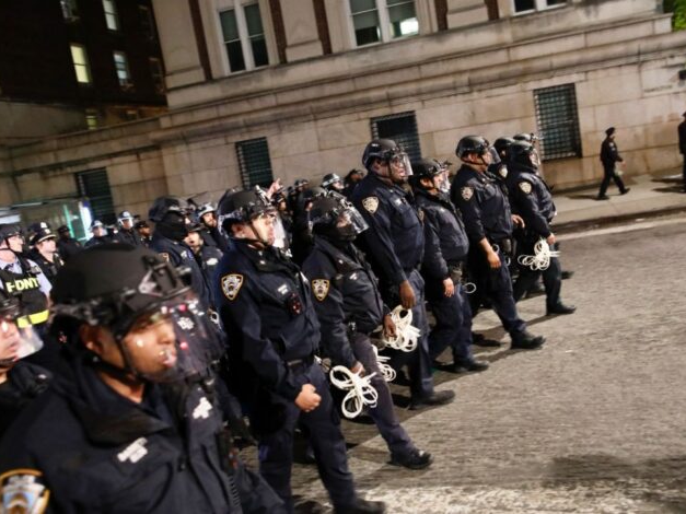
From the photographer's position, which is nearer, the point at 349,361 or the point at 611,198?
the point at 349,361

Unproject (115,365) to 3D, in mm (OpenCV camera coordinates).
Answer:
(-701, 336, 2023)

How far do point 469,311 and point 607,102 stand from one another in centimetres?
1254

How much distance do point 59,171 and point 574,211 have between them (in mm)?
17870

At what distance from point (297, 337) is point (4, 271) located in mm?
4727

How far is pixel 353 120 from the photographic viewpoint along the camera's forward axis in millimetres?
18613

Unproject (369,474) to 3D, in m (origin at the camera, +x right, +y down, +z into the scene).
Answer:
(0.19, 1.55, 4.59)

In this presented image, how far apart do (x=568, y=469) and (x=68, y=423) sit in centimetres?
319

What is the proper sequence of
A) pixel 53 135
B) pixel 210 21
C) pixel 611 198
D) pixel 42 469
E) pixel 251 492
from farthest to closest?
pixel 53 135
pixel 210 21
pixel 611 198
pixel 251 492
pixel 42 469

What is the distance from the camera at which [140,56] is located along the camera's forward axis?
122ft

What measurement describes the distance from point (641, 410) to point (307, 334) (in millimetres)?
2618

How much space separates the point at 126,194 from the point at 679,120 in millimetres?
17214

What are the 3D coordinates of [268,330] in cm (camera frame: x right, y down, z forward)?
(-42, 42, 372)

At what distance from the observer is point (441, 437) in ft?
16.1

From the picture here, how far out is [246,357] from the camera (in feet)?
11.8

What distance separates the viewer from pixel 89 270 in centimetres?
200

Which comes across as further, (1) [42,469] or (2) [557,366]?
(2) [557,366]

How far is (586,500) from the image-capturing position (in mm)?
3644

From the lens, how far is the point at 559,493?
377cm

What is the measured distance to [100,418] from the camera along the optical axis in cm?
191

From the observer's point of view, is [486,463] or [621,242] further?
[621,242]

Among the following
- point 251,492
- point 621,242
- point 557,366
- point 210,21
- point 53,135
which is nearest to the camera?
point 251,492

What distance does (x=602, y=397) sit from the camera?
497cm
